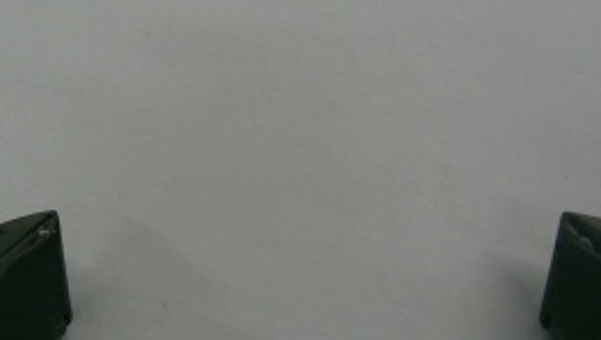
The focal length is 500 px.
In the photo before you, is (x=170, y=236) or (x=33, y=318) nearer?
(x=33, y=318)

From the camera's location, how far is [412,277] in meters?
0.104

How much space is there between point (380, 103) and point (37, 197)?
8.2cm

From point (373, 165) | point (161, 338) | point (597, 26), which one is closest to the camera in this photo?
point (161, 338)

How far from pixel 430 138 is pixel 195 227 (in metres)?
0.058

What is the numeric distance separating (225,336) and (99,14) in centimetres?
9.1

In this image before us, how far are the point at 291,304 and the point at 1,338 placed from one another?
54 millimetres

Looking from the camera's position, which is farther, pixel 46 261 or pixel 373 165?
pixel 373 165

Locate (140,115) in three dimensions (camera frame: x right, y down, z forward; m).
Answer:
(-0.038, -0.013, 0.116)

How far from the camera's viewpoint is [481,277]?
10.5 cm

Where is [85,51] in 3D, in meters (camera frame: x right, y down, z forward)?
(-0.055, -0.030, 0.124)

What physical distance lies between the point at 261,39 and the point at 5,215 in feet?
0.244

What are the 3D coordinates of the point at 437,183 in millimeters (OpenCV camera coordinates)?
(30, 3, 113)

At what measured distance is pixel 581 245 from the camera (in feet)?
0.255

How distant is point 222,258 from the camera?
102mm

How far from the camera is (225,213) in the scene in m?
0.106

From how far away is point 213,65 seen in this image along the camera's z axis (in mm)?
125

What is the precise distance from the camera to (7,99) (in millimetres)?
116

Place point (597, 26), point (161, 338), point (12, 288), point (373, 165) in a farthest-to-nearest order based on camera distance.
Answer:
point (597, 26) > point (373, 165) > point (161, 338) > point (12, 288)

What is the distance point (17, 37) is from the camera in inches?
4.92

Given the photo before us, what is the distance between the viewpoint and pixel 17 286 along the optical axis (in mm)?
64

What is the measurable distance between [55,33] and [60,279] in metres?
0.078

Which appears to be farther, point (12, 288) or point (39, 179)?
point (39, 179)
